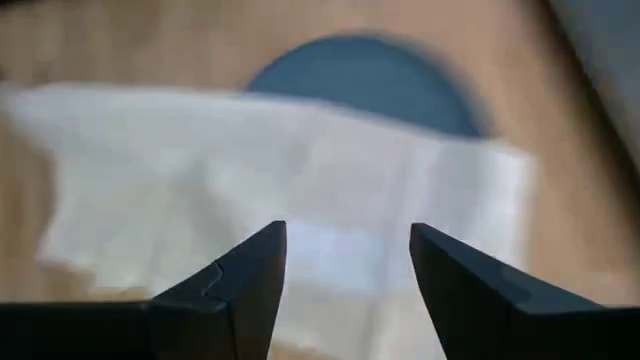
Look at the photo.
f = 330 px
Is 500 mm more than the distance from the fingertips to the white cloth napkin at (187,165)? Reply YES or NO.
YES
